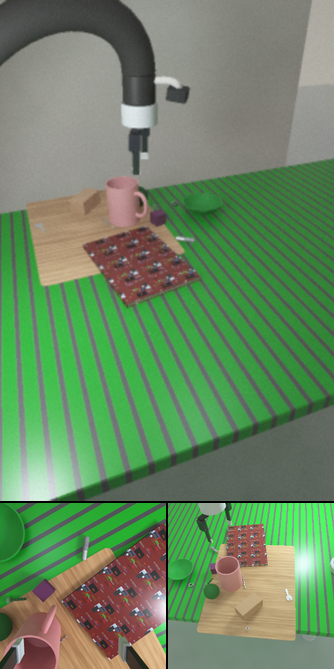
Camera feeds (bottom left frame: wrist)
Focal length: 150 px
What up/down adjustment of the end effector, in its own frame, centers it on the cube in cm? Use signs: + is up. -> 3.4
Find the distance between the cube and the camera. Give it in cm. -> 28.7
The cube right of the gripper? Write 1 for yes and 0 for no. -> 0
